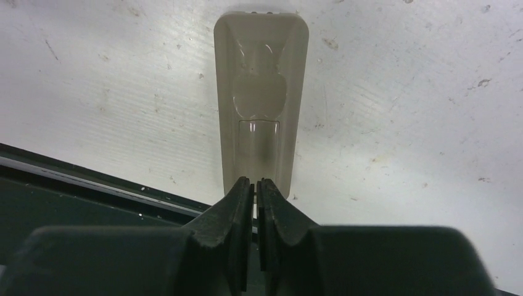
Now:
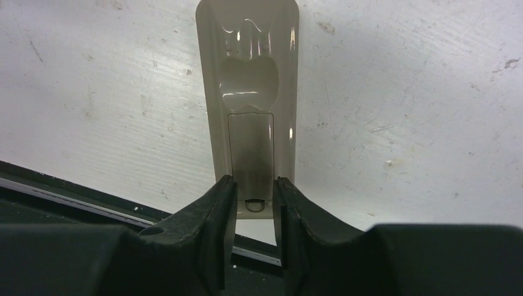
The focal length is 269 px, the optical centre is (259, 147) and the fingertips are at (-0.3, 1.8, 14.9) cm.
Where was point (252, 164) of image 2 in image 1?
[258, 161]
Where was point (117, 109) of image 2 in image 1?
[131, 105]
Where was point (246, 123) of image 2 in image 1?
[255, 128]
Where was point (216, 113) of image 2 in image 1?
[228, 118]
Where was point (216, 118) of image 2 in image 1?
[227, 121]
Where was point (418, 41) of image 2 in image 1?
[409, 60]
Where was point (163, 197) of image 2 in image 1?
[171, 181]
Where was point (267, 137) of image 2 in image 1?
[272, 141]
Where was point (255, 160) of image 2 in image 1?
[260, 158]
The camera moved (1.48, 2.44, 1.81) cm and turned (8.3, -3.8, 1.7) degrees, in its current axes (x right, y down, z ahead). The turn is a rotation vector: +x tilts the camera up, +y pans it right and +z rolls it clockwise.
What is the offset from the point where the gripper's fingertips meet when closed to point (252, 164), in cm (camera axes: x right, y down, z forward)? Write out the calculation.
Match in image 1: (258, 161)
Lens distortion: small
Without the rotation = (258, 161) rotated by (-8.3, 3.8, -1.7) degrees = (277, 200)
Disparity in y = 200 - 164 = 36 px
Pixels from centre = 200 - 147 = 53 px
Depth = (focal length × move down - pixels from centre × move ahead) / disparity = (269 × 2.44 - 53 × 1.81) / 36 = (656.36 - 95.93) / 36 = 560.43 / 36 = 15.6 cm
Right of the camera = (x - centre x) × depth / focal length = (252 - 259) × 15.6 / 269 = -0.4 cm
Down from the camera = (y - centre y) × depth / focal length = (164 - 147) × 15.6 / 269 = 1.0 cm
Offset = (right, down, depth) - fingertips = (-0.4, 1.0, 15.6) - (-0.3, 1.8, 14.9) = (-0.1, -0.8, 0.7) cm
Is that point where the fingertips would close? maybe
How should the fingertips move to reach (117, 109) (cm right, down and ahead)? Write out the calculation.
Match in image 1: (131, 105)
Lens distortion: small
Without the rotation = (131, 105) rotated by (-8.3, 3.8, -1.7) degrees = (153, 148)
Disparity in y = 148 - 109 = 39 px
Pixels from centre = 148 - 147 = 1 px
Depth = (focal length × move down - pixels from centre × move ahead) / disparity = (269 × 2.44 - 1 × 1.81) / 39 = (656.36 - 1.81) / 39 = 654.55 / 39 = 16.8 cm
Right of the camera = (x - centre x) × depth / focal length = (117 - 259) × 16.8 / 269 = -8.9 cm
Down from the camera = (y - centre y) × depth / focal length = (109 - 147) × 16.8 / 269 = -2.4 cm
Offset = (right, down, depth) - fingertips = (-8.9, -2.4, 16.8) - (-0.3, 1.8, 14.9) = (-8.6, -4.2, 1.9) cm
Is that point where the fingertips would close? no
